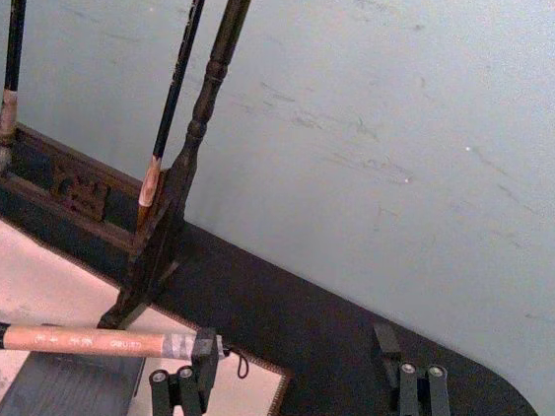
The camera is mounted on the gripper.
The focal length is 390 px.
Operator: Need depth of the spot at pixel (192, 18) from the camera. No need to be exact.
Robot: 228 millimetres
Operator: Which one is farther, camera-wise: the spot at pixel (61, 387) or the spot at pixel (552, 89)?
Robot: the spot at pixel (552, 89)
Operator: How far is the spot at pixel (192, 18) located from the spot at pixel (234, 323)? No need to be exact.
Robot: 250 millimetres
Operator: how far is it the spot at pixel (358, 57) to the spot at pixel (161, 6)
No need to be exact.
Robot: 213 millimetres
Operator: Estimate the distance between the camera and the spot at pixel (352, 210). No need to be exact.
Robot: 422 millimetres
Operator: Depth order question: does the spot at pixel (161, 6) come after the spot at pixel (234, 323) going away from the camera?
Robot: yes
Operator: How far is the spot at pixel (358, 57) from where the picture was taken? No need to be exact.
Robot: 373 millimetres
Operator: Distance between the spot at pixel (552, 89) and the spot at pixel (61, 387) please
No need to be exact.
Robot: 429 millimetres
